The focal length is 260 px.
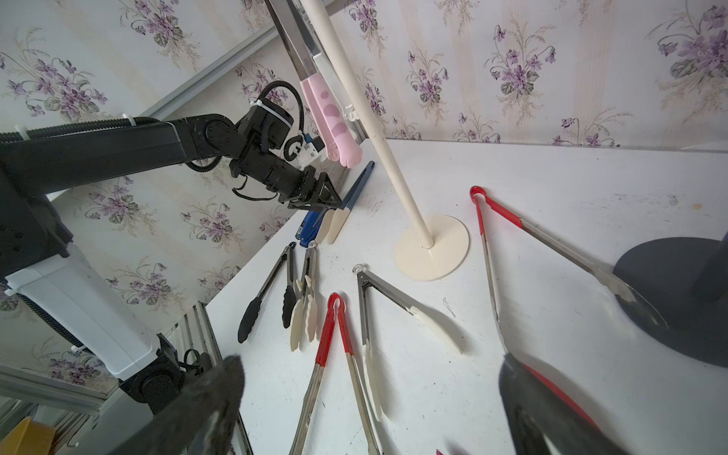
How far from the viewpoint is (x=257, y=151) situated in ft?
1.45

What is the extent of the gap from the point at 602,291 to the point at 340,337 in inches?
14.67

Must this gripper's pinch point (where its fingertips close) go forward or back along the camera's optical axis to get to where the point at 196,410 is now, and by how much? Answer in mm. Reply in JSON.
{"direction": "back", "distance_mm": 21}

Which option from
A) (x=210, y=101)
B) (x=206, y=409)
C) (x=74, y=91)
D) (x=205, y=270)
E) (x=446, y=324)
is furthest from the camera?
(x=205, y=270)

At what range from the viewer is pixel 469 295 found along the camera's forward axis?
0.39 m

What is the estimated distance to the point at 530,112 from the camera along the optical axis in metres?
0.53

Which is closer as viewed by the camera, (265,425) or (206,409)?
(206,409)

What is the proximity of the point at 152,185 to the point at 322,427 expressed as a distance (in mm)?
634

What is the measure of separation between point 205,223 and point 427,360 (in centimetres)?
66.2

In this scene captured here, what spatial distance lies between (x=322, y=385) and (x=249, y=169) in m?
0.35

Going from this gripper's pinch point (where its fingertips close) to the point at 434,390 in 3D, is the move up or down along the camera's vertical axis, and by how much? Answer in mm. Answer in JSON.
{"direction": "down", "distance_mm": 146}

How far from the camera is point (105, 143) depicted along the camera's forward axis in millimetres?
317

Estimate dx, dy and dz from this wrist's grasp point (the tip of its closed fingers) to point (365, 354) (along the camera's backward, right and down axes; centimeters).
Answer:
(-27.8, -0.2, 12.5)

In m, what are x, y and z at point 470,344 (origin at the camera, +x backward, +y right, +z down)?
(-0.342, 0.139, 0.148)

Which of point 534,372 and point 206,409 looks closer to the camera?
point 206,409

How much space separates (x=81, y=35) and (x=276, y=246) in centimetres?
54.9

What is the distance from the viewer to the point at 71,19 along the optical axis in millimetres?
483

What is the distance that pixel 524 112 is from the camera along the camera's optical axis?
537mm

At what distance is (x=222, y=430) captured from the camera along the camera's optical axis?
0.09 metres

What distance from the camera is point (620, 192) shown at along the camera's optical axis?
1.250 ft

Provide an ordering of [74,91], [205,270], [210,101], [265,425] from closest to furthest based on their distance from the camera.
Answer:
[265,425], [74,91], [210,101], [205,270]

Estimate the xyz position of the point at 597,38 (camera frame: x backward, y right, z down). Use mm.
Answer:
(-398, 361, -274)

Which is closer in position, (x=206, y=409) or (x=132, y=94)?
(x=206, y=409)

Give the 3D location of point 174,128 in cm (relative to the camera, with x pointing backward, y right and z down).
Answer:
(-36.0, -27.1, -12.8)

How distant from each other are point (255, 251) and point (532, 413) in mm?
840

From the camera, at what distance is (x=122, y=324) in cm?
36.8

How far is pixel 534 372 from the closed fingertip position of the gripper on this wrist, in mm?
290
